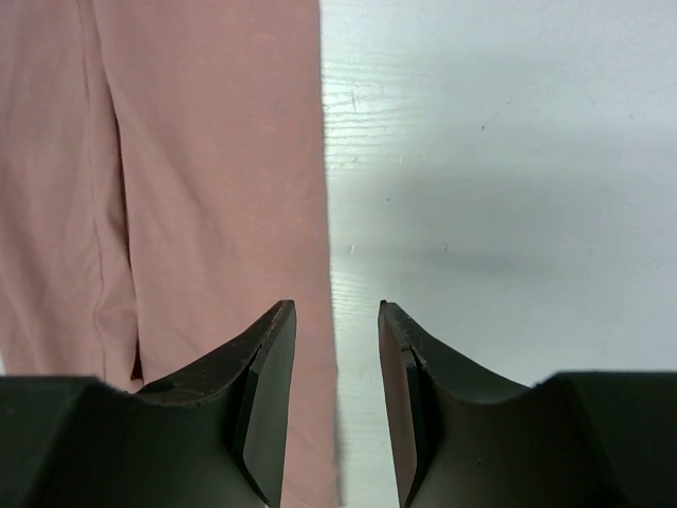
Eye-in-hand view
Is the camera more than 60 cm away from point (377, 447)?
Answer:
no
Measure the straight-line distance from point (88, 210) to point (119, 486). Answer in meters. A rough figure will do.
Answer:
It's about 0.24 m.
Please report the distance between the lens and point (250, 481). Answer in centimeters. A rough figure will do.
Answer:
Around 8 cm.
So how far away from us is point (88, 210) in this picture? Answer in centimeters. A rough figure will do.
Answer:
That's 24 cm.
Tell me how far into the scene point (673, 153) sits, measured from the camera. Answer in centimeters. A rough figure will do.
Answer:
Depth: 22 cm.
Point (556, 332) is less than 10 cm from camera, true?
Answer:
no
